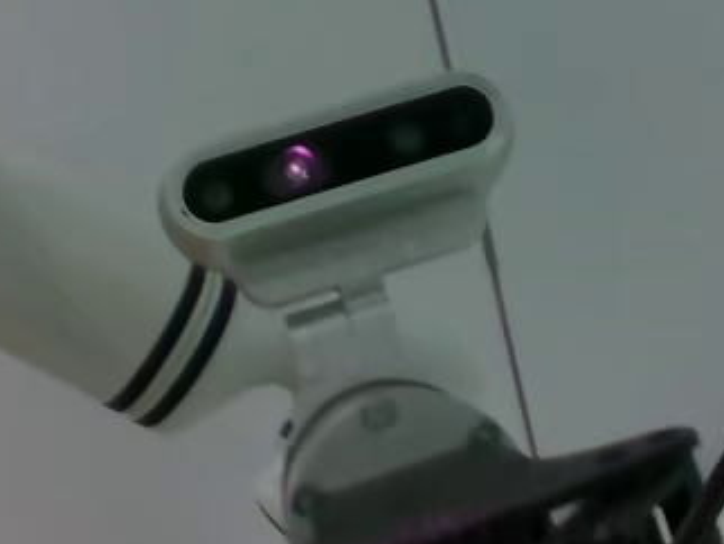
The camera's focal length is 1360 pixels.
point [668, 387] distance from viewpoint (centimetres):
77.5
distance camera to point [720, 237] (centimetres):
75.6
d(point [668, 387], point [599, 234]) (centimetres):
10.0
